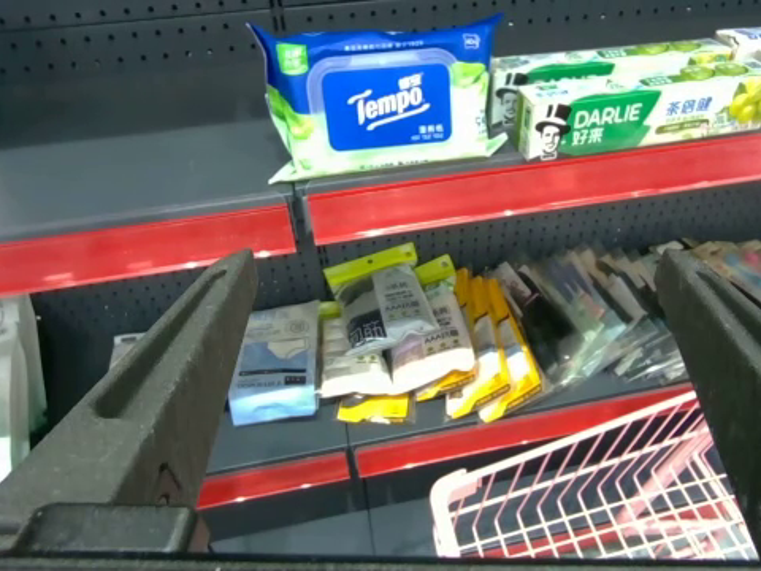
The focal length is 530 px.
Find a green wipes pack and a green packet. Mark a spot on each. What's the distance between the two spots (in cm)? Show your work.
Green wipes pack: pixel (374, 92), depth ≈ 38.8 cm
Green packet: pixel (582, 116), depth ≈ 41.0 cm
Gap across the image ≈ 16.2 cm
Depth gap = 41.0 - 38.8 = 2.2 cm
Distance = √(gap across the image² + depth gap²) = √(16.2² + 2.2²) = 16.3 cm
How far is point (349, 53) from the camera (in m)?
0.381
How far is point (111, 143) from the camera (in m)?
0.489
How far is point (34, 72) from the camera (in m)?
0.580
